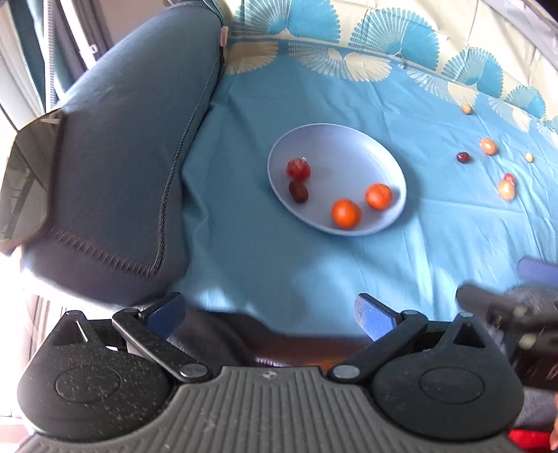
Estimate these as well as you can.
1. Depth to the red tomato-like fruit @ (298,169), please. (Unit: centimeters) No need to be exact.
34cm
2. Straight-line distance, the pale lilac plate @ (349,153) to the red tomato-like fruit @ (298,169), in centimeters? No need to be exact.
10cm
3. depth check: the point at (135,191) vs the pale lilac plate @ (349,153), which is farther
The pale lilac plate @ (349,153)
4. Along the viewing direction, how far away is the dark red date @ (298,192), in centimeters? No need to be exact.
33cm
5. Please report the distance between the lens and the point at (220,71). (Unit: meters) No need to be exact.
0.51m
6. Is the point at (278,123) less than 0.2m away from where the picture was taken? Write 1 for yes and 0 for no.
0
